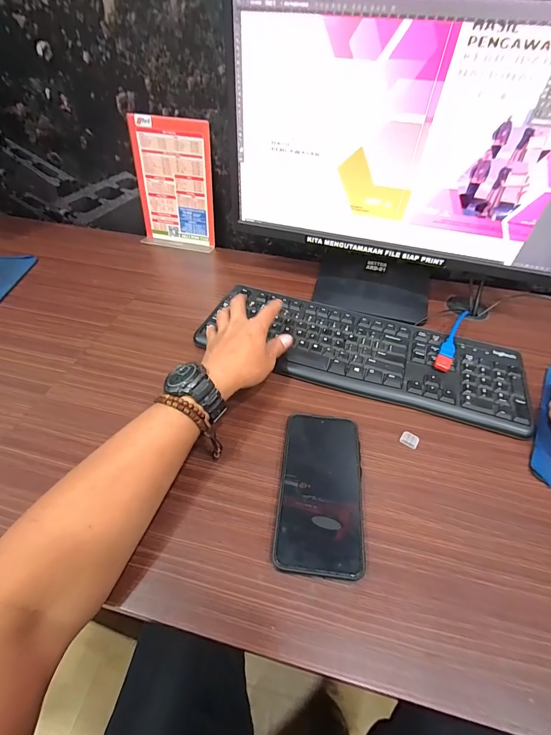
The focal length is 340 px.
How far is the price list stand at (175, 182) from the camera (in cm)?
63.7
